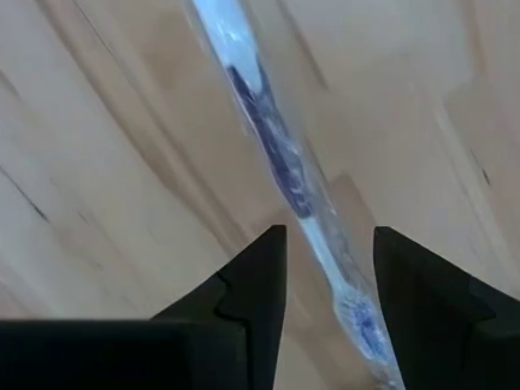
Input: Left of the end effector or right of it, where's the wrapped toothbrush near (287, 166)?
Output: Left
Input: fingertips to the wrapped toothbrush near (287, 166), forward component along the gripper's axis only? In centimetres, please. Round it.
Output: 4 centimetres
